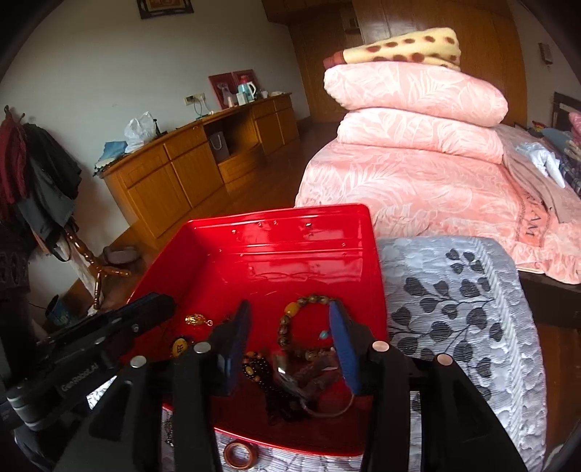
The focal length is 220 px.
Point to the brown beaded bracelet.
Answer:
(287, 318)

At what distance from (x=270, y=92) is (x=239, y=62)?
686mm

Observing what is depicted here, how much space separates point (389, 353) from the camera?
0.229ft

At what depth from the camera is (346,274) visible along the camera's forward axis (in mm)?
253

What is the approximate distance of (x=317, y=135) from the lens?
2785 mm

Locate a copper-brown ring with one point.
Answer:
(240, 454)

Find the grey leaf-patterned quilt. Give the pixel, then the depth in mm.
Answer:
(454, 308), 179 mm

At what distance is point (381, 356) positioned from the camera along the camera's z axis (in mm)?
69

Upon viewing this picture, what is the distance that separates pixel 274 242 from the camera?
29.5 cm

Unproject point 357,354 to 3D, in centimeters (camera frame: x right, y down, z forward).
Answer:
(2.5, 4.0, 7.5)

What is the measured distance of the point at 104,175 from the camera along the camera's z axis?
3.379 feet

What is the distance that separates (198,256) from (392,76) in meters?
0.74

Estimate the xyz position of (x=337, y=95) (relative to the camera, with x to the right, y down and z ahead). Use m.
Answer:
(0.164, -0.537, 0.643)

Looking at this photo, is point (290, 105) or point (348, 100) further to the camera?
point (290, 105)

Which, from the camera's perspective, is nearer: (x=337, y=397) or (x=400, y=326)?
(x=337, y=397)

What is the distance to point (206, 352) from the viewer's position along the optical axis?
72 mm

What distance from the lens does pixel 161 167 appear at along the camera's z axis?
50.33 inches

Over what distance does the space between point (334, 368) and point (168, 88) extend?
2.38 m

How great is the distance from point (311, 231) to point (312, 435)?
0.721ft
